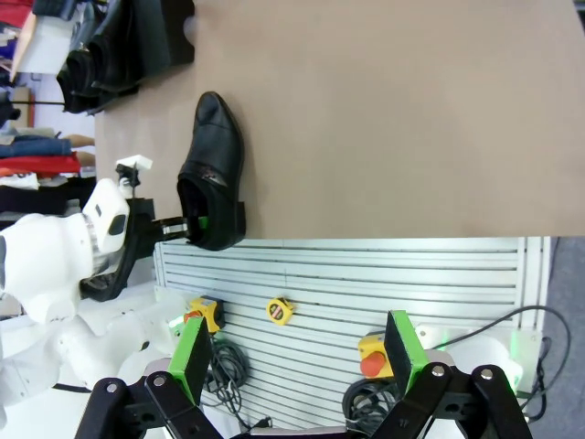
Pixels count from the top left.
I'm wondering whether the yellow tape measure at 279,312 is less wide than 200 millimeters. Yep.
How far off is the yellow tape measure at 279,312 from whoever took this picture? The depth is 736 millimeters.
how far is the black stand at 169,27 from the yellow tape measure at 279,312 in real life The distance is about 656 millimeters.
